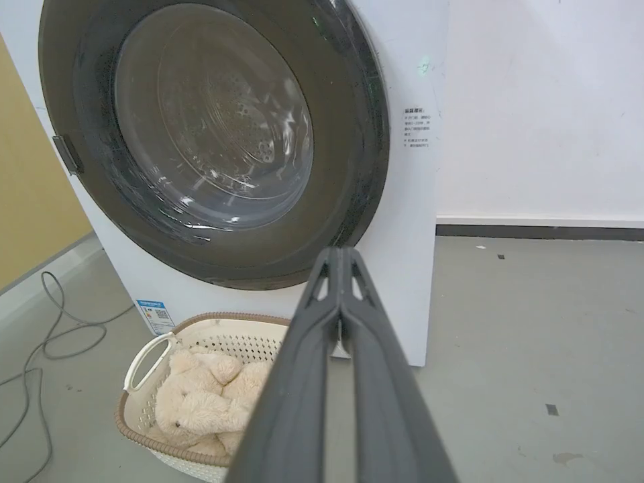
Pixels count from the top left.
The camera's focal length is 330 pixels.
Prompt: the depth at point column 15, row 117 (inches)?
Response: That's 35.6 inches.

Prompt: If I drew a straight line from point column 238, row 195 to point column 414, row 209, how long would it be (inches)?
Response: Approximately 11.4 inches.

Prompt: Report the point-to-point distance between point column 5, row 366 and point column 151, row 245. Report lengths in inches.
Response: Around 23.8 inches.

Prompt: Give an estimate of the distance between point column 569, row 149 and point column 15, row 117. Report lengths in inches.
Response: 58.4 inches

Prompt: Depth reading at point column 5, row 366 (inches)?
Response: It's about 30.4 inches away.

